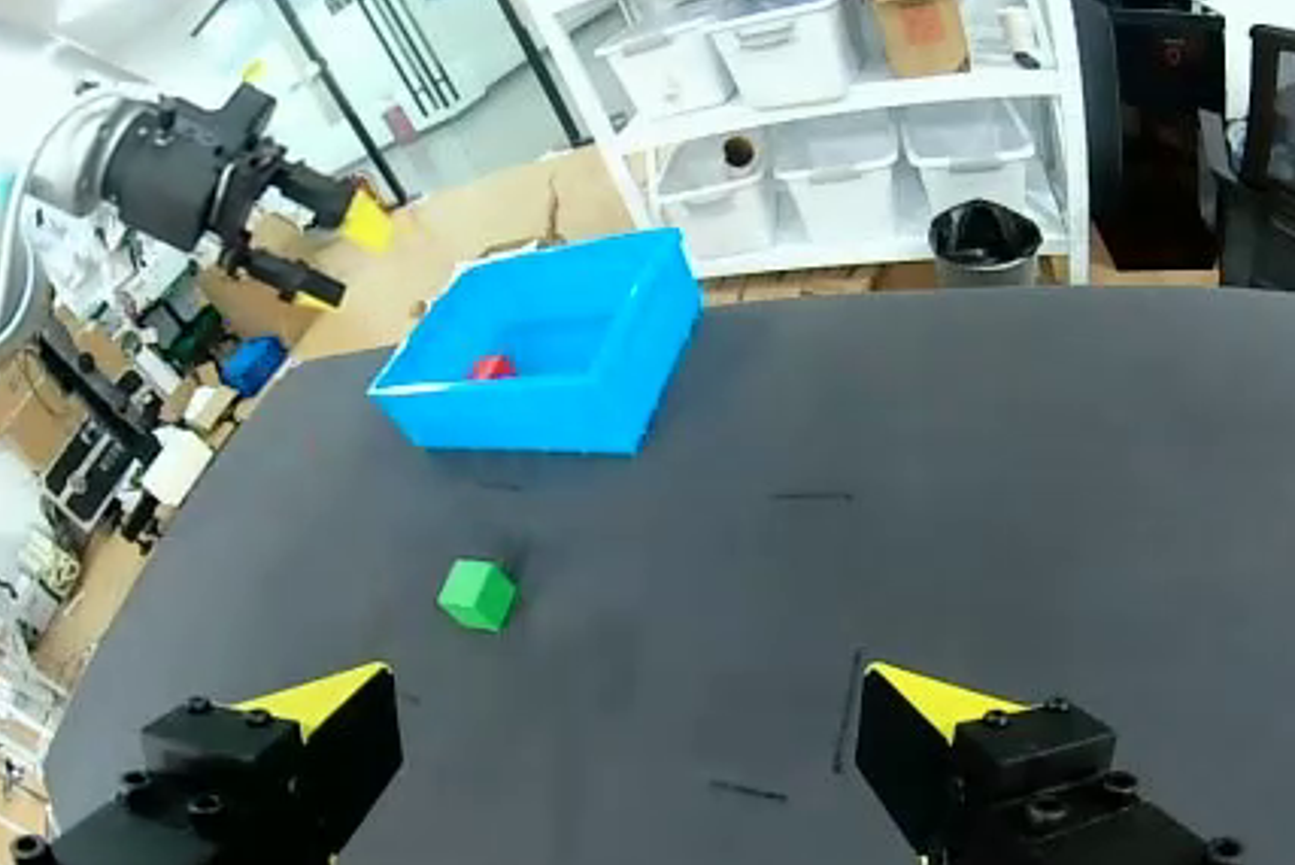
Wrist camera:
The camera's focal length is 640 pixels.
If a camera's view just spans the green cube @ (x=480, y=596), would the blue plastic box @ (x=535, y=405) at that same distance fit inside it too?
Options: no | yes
no
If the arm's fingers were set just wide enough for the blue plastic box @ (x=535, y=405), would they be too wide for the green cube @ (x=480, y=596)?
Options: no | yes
yes
